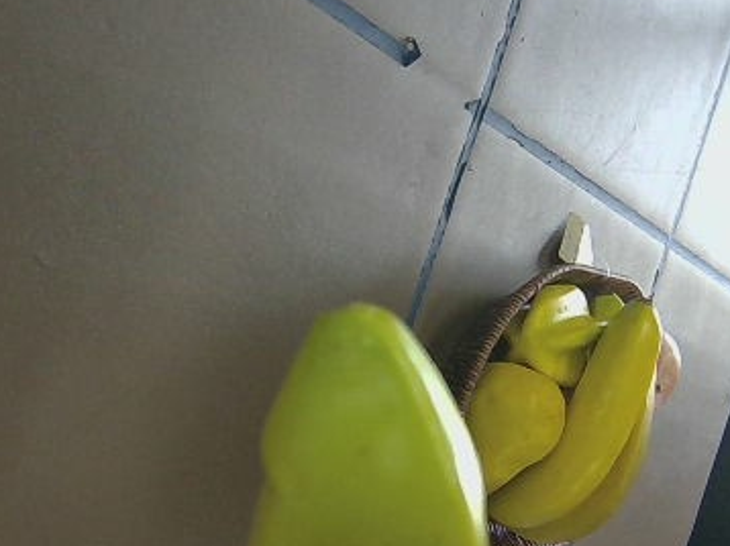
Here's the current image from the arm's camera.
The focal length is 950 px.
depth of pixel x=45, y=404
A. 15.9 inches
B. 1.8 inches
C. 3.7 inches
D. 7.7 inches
A.

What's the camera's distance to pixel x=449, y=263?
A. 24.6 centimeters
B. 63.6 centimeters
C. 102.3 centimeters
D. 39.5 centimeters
B.

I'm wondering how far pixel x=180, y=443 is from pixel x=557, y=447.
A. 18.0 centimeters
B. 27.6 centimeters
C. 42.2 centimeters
B.

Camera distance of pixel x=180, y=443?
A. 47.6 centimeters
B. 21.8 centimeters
A.

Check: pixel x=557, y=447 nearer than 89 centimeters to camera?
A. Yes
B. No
A.

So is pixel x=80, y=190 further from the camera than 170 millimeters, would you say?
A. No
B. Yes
B.

